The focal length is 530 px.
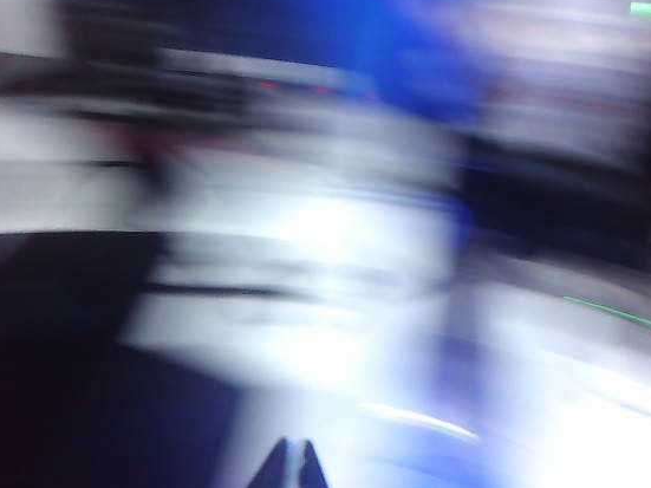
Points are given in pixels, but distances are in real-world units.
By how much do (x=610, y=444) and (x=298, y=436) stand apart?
0.238m

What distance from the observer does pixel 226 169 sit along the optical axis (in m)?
0.482

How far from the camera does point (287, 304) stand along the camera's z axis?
0.420m

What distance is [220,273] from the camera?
0.421 m

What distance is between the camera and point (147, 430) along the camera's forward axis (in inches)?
13.05

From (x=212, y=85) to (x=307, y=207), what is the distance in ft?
0.556

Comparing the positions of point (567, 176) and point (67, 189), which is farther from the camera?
point (567, 176)

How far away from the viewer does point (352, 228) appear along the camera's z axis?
1.576ft

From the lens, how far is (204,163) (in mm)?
480

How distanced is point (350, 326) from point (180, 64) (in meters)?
0.320

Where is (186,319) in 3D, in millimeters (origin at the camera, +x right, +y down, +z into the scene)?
(-96, 52, 376)

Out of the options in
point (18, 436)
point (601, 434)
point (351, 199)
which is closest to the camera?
point (18, 436)

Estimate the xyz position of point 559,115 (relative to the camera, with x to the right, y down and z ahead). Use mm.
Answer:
(263, -145, 593)

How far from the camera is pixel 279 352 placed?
0.390m

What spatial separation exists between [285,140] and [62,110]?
0.195 meters

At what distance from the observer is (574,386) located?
0.424 m

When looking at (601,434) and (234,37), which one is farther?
(234,37)

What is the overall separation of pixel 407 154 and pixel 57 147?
319mm

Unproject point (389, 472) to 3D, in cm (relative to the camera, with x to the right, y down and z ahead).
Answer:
(4.3, 15.1, 36.0)

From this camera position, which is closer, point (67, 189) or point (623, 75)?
point (67, 189)

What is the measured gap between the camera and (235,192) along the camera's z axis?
1.543ft

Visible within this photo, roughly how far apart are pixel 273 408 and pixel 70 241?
188mm

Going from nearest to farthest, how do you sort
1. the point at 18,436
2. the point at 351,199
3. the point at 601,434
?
1. the point at 18,436
2. the point at 601,434
3. the point at 351,199
